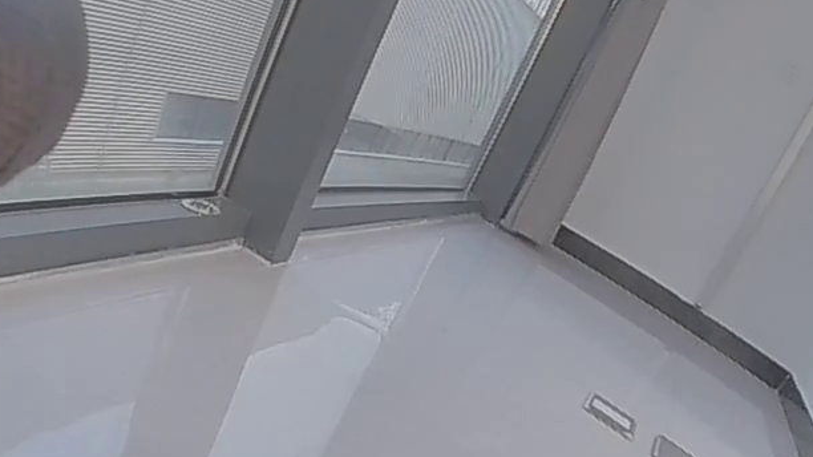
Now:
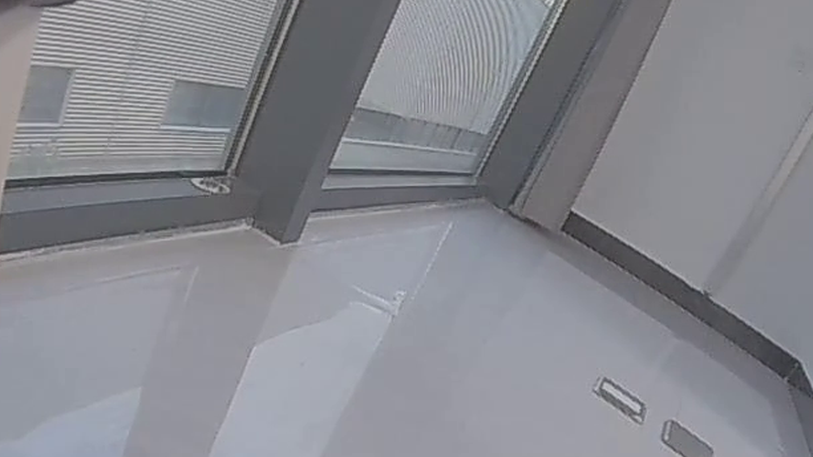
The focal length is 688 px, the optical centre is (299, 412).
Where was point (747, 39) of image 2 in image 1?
[738, 51]
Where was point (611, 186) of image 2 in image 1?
[602, 198]
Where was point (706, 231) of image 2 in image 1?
[697, 243]
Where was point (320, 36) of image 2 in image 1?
[311, 53]
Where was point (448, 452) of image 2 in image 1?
out of view
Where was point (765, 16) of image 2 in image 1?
[756, 29]
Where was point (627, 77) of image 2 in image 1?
[618, 90]
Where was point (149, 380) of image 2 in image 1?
[139, 401]
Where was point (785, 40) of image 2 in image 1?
[776, 52]
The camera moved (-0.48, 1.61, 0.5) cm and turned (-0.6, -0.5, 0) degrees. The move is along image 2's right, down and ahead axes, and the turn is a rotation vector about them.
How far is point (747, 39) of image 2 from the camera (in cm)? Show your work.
Same point in image 1: (738, 51)
Lens distortion: too large to triangulate
Estimated depth ≈ 180.9 cm
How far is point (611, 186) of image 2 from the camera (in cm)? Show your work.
Same point in image 1: (602, 198)
Lens distortion: too large to triangulate
Estimated depth ≈ 217.6 cm
